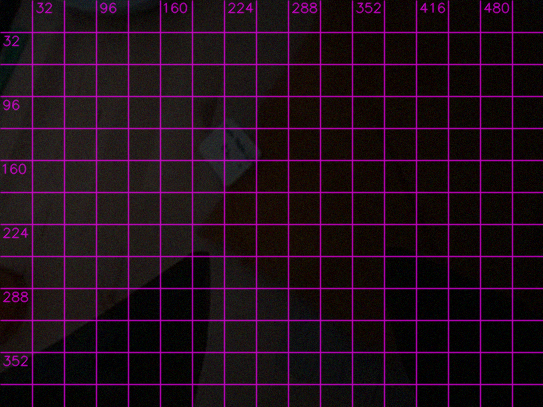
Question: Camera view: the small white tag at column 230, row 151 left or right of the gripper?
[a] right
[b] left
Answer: b

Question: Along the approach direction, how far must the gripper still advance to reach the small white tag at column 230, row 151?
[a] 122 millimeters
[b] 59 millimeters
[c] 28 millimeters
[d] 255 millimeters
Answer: d

